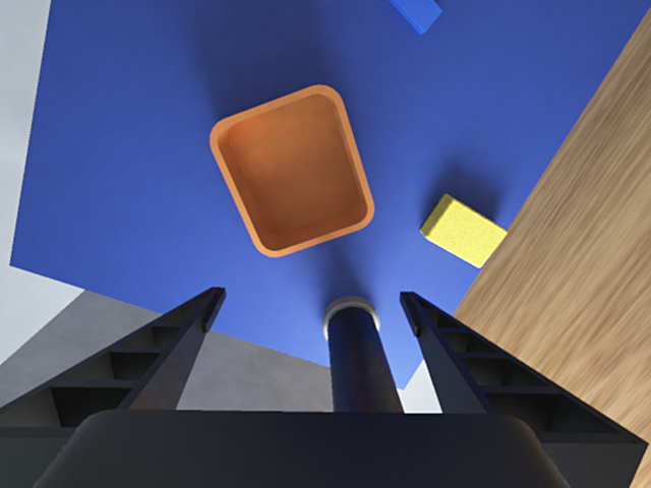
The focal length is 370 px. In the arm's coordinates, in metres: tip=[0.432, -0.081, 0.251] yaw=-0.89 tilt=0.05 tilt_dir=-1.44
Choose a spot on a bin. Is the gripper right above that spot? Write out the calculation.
Bin: at (294, 171)
Where the gripper would land: (305, 168)
Gap right in the image ≈ -0.015 m
Gap up in the image ≈ -0.004 m
Image right, in the arm's axes = (cos(yaw), sin(yaw)) = (cos(-0.89), sin(-0.89)) = (0.629, -0.777)
Image up, in the arm's axes = (-sin(yaw), cos(yaw)) = (0.777, 0.629)
Move = gap right × image right + gap up × image up = -0.015 × (0.629, -0.777) + (-0.004) × (0.777, 0.629) = (-0.013, 0.009) m
Target = tip + move = (0.432, -0.081) + (-0.013, 0.009) = (0.419, -0.072) m
Distance to move = √((-0.013)² + 0.009²) = 0.016 m
Lined up (within 0.02 m)? 0.016 < 0.02, so yes
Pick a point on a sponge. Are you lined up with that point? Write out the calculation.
Sponge: at (462, 230)
Where the gripper would land: (305, 168)
Gap right in the image ≈ 0.214 m
Gap up in the image ≈ -0.072 m
Image right, in the arm's axes = (cos(yaw), sin(yaw)) = (cos(-0.89), sin(-0.89)) = (0.629, -0.777)
Image up, in the arm's axes = (-sin(yaw), cos(yaw)) = (0.777, 0.629)
Move = gap right × image right + gap up × image up = 0.214 × (0.629, -0.777) + (-0.072) × (0.777, 0.629) = (0.079, -0.212) m
Target = tip + move = (0.432, -0.081) + (0.079, -0.212) = (0.511, -0.293) m
Distance to move = √(0.079² + (-0.212)²) = 0.226 m
Lined up (within 0.02 m)? 0.226 ≥ 0.02, so no
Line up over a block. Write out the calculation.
Block: at (418, 12)
Where the gripper would land: (305, 168)
Gap right in the image ≈ 0.126 m
Gap up in the image ≈ 0.182 m
Image right, in the arm's axes = (cos(yaw), sin(yaw)) = (cos(-0.89), sin(-0.89)) = (0.629, -0.777)
Image up, in the arm's axes = (-sin(yaw), cos(yaw)) = (0.777, 0.629)
Move = gap right × image right + gap up × image up = 0.126 × (0.629, -0.777) + 0.182 × (0.777, 0.629) = (0.221, 0.017) m
Target = tip + move = (0.432, -0.081) + (0.221, 0.017) = (0.653, -0.064) m
Distance to move = √(0.221² + 0.017²) = 0.222 m
Already lined up (within 0.02 m)? 0.222 ≥ 0.02, so no
